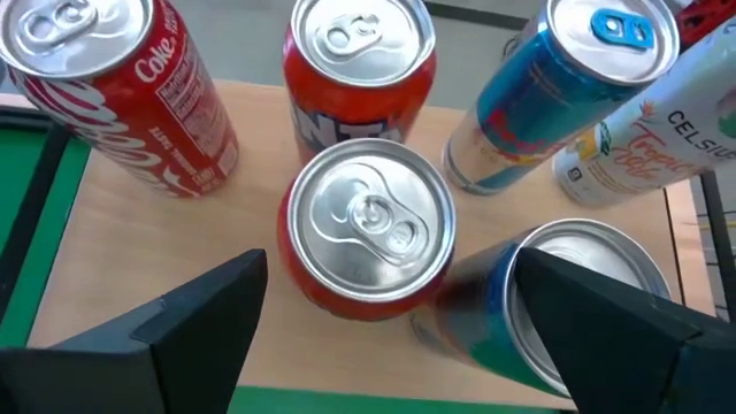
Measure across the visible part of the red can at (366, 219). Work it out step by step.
Physical size: about 6.0 cm
Endpoints: (366, 138), (366, 320)
Apparent size = 320 - 138 = 182 px
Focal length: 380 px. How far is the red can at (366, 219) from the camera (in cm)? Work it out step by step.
Depth = focal length * physical size / apparent size = 380 * 6.0 / 182 = 12.5 cm
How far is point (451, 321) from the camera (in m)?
0.15
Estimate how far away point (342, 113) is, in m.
0.14
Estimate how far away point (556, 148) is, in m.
0.18
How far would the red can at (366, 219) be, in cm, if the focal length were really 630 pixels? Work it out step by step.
Depth = focal length * physical size / apparent size = 630 * 6.0 / 182 = 20.8 cm
